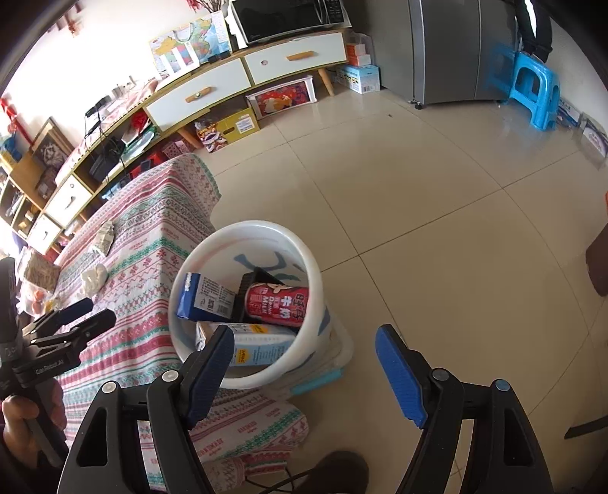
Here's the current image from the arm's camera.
Say the depth of the spot at (426, 176). Answer in cm.
63.1 cm
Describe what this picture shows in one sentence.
A gripper with blue-padded jaws is near a round white container holding a red can and some boxes, beside a patterned cloth in a room with a tiled floor, and a second gripper is held by a hand at the left.
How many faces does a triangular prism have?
Five faces
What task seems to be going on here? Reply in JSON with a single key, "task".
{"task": "using grippers to put items into a white container or take them out of it"}
